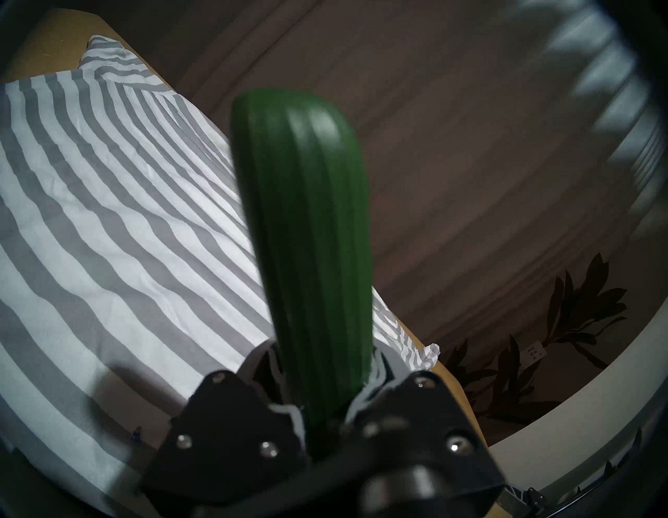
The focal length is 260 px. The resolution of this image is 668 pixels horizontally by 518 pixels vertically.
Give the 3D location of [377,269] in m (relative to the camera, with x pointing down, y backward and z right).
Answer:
(0.054, -1.168, 0.221)

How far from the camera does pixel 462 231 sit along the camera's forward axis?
1071 mm

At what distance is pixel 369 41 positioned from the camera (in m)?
0.794

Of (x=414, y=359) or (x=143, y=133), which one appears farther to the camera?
(x=414, y=359)

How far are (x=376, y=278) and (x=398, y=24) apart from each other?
3.329ft

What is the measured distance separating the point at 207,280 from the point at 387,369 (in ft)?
0.476

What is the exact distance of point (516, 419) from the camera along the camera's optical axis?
91.7 cm

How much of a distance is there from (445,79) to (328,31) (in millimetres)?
459

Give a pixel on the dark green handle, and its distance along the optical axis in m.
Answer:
(311, 253), 0.061 m

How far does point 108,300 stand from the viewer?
112mm

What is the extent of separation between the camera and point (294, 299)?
0.065 meters

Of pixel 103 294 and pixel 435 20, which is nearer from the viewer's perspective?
pixel 103 294

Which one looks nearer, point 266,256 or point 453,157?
point 266,256

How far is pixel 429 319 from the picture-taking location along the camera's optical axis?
4.147ft

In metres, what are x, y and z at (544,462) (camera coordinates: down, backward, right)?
(0.571, -0.511, 0.599)

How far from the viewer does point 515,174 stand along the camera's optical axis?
0.963 metres

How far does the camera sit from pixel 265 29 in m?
0.749

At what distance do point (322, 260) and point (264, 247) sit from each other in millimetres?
14
